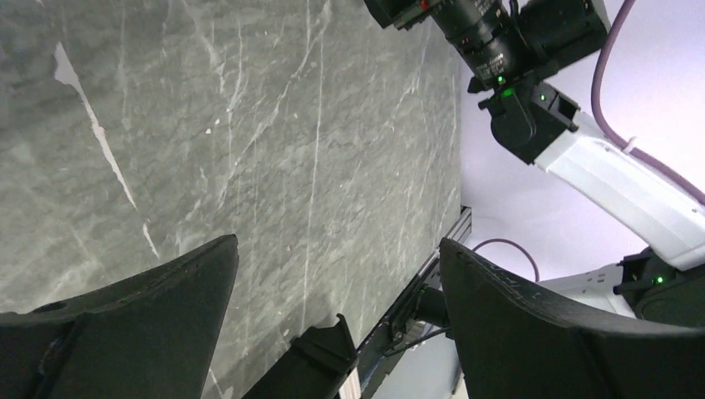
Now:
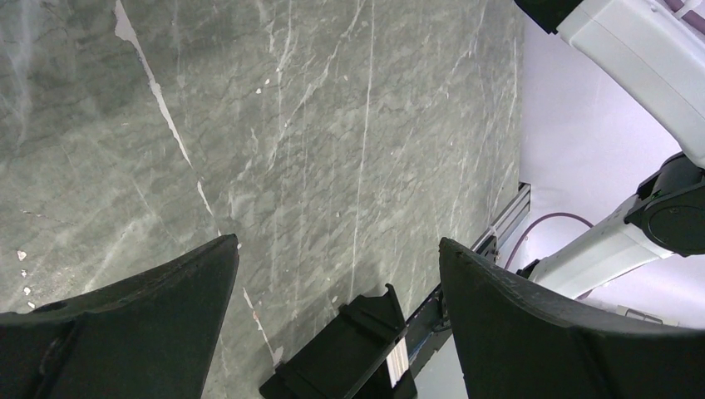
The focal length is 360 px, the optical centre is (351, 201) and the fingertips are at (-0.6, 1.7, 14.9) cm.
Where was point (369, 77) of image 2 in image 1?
[318, 115]
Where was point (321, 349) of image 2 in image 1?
[272, 386]
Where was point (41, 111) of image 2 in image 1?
out of view
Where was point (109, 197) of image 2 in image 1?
[43, 246]
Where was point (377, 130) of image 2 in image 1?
[326, 165]
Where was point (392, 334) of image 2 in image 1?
[344, 366]
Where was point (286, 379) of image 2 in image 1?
out of view
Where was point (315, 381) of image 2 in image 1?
out of view
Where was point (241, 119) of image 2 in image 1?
[190, 159]
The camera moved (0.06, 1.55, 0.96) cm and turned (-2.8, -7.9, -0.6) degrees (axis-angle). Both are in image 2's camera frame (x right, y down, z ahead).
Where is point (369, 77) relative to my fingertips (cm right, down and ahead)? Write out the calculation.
Same point in image 1: (318, 115)
Lens distortion: small
With the camera's turn undone = (318, 115) rotated by (2.8, 7.9, 0.6) degrees = (369, 96)
Disparity in y = 96 − 77 = 19 px
Pixels from centre = 96 − 201 = -105 px
Depth = (focal length × move down − pixels from centre × move ahead) / disparity = (360 × 1.55 − (-105) × 0.96) / 19 = (558 − (-100.8)) / 19 = 658.8 / 19 = 34.7 cm
Right of the camera = (x − centre x) × depth / focal length = (369 − 351) × 34.7 / 360 = 1.7 cm
Down from the camera = (y − centre y) × depth / focal length = (77 − 201) × 34.7 / 360 = -12.0 cm
Offset = (right, down, depth) − fingertips = (1.7, -12.0, 34.7) − (-0.6, 1.7, 14.9) = (2.3, -13.7, 19.8) cm
Between the fingers? no
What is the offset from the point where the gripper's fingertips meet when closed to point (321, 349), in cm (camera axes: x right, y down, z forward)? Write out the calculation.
Same point in image 1: (272, 386)
Lens distortion: small
With the camera's turn undone = (272, 386) rotated by (2.8, 7.9, 0.6) degrees = (322, 360)
Disparity in y = 360 − 349 = 11 px
Pixels from centre = 360 − 201 = 159 px
Depth = (focal length × move down − pixels from centre × move ahead) / disparity = (360 × 1.55 − 159 × 0.96) / 11 = (558 − 152.64) / 11 = 405.36 / 11 = 36.9 cm
Right of the camera = (x − centre x) × depth / focal length = (321 − 351) × 36.9 / 360 = -3.1 cm
Down from the camera = (y − centre y) × depth / focal length = (349 − 201) × 36.9 / 360 = 15.2 cm
Offset = (right, down, depth) − fingertips = (-3.1, 15.2, 36.9) − (-0.6, 1.7, 14.9) = (-2.5, 13.5, 22.0) cm
Between the fingers? no
